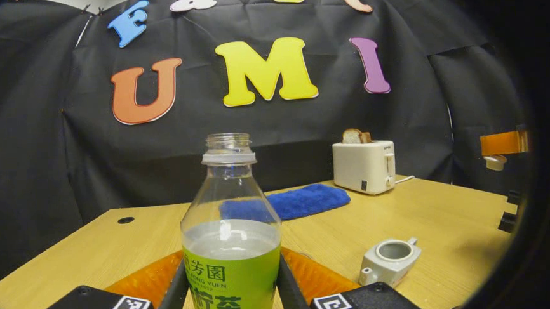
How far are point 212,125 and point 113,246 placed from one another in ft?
1.565

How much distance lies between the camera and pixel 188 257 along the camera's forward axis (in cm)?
8.2

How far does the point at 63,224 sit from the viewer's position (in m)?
0.365

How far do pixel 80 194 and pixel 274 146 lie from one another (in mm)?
754

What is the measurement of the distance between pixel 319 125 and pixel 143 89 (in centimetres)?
62.8

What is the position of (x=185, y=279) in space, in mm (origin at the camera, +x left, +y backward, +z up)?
(47, -84, -81)

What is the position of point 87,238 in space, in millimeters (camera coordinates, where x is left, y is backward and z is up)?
(397, -256, -211)

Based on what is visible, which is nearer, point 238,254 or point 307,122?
point 238,254

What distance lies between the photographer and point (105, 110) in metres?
0.518

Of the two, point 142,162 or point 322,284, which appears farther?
point 142,162

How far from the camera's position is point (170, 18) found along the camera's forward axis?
581 mm

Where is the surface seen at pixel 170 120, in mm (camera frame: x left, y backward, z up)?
(329, -573, 129)

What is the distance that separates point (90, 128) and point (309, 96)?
811 mm

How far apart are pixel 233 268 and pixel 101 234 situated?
1.472 feet

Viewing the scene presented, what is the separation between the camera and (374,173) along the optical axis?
0.496 meters

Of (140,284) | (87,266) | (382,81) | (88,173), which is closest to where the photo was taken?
(140,284)

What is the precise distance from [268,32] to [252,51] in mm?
135

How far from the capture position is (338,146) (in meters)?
0.623

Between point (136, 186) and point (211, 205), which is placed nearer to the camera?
point (211, 205)

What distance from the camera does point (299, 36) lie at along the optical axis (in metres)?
0.662

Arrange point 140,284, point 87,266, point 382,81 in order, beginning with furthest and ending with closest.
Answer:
point 382,81 > point 87,266 > point 140,284

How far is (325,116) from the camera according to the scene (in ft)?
2.221

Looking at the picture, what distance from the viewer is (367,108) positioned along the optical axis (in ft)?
2.308
